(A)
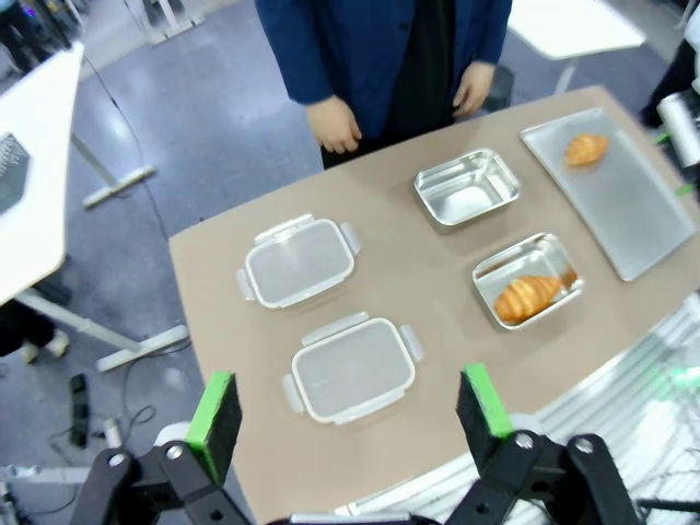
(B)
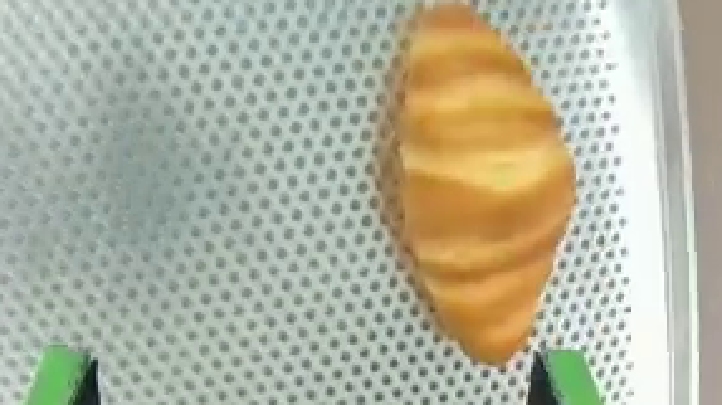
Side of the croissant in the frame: right.
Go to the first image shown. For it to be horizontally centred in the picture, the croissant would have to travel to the left.
